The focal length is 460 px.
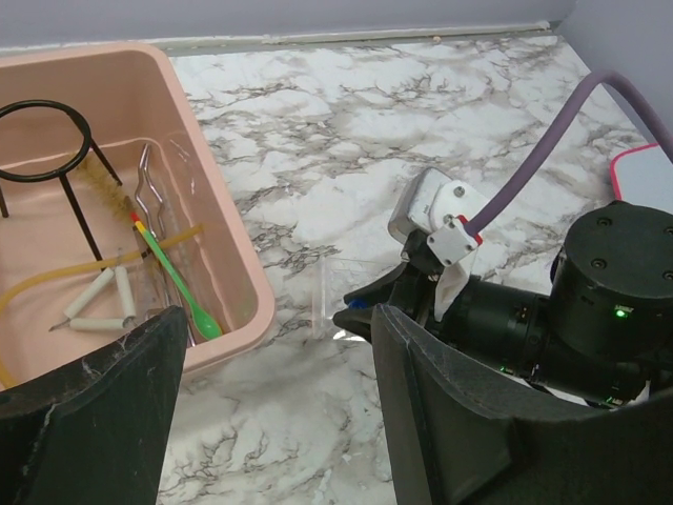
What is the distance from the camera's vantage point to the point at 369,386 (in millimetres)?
438

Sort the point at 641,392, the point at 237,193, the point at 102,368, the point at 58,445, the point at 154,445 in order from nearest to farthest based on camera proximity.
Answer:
the point at 58,445
the point at 102,368
the point at 154,445
the point at 641,392
the point at 237,193

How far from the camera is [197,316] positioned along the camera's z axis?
405 mm

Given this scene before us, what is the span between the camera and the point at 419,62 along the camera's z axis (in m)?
0.702

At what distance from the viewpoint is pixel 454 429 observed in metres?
0.075

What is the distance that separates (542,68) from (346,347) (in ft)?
1.977

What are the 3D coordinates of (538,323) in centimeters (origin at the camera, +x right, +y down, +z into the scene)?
(12.1, 4.3, 28.0)

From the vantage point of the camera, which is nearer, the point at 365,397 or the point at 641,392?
the point at 641,392

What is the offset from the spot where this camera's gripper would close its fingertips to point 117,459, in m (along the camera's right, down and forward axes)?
(-0.026, 0.021, -0.061)

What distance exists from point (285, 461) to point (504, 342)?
8.58 inches

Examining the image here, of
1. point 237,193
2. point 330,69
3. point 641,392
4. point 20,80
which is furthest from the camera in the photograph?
point 330,69

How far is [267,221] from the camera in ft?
1.639

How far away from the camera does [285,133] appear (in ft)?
1.865

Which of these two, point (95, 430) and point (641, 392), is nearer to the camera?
point (95, 430)

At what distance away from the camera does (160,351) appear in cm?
11.4

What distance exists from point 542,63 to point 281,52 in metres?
0.439

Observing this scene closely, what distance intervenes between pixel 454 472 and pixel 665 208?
25.21 inches

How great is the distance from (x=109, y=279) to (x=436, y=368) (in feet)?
1.257

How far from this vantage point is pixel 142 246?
1.372ft

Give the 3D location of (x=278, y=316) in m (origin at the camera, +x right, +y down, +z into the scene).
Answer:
(-0.058, 0.063, 0.450)

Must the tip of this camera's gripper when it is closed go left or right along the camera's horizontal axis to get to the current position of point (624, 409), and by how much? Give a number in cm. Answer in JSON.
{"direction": "right", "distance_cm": 4.4}

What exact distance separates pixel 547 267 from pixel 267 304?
0.399 metres

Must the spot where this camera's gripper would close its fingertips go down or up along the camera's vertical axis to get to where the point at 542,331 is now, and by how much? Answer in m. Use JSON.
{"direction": "down", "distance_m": 0.027}

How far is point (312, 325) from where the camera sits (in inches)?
17.86

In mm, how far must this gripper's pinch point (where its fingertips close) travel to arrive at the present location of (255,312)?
153

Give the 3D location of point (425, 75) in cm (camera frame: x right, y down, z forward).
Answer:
(13.1, -26.4, 68.9)

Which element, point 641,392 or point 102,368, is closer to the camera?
point 102,368
